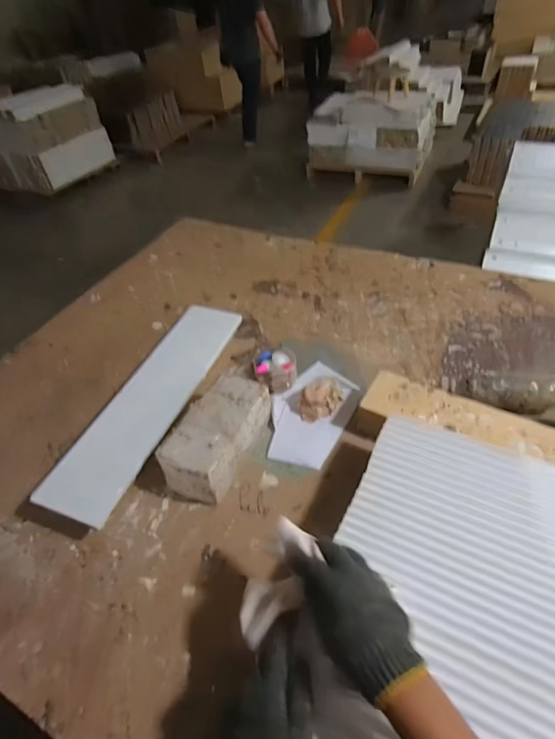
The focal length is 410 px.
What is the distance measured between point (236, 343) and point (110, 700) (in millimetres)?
696

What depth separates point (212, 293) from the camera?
1153 millimetres

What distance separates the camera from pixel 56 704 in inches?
20.88

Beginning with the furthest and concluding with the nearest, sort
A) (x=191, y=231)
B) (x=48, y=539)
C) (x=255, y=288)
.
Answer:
(x=191, y=231)
(x=255, y=288)
(x=48, y=539)

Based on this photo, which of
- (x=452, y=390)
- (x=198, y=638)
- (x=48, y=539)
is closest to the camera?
(x=198, y=638)

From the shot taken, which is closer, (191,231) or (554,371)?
(554,371)

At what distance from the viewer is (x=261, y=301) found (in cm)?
111.1

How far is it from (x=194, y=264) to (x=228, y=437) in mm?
730

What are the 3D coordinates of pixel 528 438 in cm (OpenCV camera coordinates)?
(42.3, 11.7, 69.4)

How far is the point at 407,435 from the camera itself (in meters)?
0.69

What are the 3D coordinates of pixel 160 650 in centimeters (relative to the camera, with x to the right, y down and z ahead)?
(-16.1, 38.8, 56.8)

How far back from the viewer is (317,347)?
3.226 ft

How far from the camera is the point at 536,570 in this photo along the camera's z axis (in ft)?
1.77

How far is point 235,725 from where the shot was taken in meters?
0.40

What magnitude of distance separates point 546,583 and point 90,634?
61.9 centimetres

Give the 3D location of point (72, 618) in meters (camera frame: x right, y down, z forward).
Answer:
(-0.300, 0.364, 0.603)

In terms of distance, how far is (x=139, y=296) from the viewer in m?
1.15

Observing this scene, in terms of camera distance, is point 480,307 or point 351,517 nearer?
point 351,517

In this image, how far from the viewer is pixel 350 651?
1.310 feet

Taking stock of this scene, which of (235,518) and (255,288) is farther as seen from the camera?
(255,288)

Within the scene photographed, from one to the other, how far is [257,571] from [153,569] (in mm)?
164

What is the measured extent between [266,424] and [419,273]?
613 mm

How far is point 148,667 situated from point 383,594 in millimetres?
348
